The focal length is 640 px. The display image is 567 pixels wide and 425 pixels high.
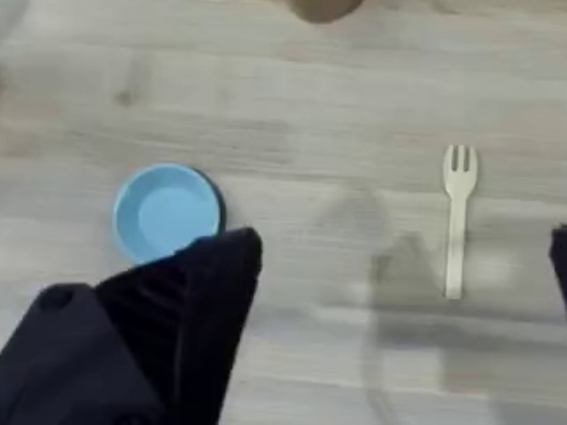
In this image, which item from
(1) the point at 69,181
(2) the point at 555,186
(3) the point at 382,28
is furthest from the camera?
(1) the point at 69,181

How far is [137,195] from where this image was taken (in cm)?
50.3

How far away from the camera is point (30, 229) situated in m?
0.526

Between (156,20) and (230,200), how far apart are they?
15.2 centimetres

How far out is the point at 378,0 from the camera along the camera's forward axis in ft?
1.573

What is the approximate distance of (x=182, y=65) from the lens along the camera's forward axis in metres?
0.509

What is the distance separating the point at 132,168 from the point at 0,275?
12.7 centimetres

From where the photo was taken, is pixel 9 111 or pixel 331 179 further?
pixel 9 111

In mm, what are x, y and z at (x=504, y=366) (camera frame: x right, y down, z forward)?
(159, 112, 444)

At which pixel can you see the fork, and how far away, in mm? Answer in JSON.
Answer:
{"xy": [457, 222], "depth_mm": 455}

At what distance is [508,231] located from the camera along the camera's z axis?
0.449m

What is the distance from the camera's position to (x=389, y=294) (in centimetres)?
46.5

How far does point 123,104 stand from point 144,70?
3.0 cm

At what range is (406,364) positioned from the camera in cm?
46.0

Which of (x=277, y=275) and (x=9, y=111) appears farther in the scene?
(x=9, y=111)

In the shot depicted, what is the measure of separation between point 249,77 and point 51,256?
0.656 feet

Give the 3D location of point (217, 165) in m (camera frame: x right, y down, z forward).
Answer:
(-0.047, -0.036, 0.498)

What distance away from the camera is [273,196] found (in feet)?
1.601
